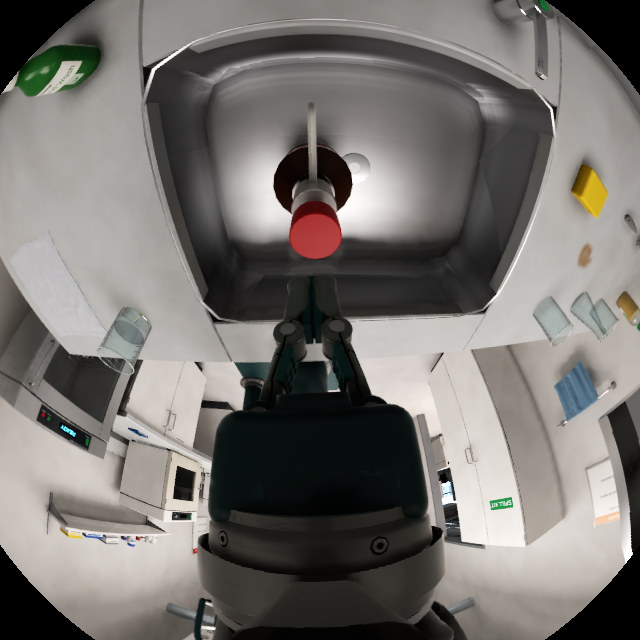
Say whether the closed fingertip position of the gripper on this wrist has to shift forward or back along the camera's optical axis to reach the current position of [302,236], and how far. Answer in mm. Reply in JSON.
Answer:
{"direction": "forward", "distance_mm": 48}

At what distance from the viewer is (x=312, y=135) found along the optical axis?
17.3cm

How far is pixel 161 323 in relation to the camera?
0.392m

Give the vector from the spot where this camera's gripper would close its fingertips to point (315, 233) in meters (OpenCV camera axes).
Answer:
(0.000, -0.053, 0.046)

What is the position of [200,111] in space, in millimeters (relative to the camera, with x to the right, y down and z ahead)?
(-208, -362, 257)

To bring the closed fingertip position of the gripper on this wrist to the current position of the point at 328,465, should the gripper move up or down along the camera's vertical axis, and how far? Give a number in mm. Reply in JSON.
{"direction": "down", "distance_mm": 44}

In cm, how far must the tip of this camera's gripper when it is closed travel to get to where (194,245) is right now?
30.9

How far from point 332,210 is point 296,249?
0.043 m

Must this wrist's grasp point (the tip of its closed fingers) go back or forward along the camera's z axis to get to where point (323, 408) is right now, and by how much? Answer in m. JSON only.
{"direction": "back", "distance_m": 0.057}

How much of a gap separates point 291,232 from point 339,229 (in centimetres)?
3.5

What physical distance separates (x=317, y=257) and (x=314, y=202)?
0.148ft

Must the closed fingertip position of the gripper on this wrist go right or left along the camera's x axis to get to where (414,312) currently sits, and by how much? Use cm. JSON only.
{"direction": "right", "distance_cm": 17.7}

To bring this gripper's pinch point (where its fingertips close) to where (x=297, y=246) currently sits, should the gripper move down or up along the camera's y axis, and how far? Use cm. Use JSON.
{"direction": "up", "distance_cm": 4.6}

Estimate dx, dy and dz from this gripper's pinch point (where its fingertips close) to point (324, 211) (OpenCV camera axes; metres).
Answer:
(0.007, -0.068, 0.039)

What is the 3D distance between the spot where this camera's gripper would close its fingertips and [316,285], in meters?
0.009

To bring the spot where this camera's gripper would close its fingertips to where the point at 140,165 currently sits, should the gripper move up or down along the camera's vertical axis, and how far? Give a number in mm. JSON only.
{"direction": "up", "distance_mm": 181}

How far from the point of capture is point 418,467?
0.153 ft

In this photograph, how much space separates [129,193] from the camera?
209 millimetres

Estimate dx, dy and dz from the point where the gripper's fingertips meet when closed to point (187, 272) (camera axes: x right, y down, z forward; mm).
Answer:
(-197, -62, 195)

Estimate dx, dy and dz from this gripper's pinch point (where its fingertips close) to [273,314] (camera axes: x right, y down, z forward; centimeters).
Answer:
(-7.8, 0.1, 29.0)
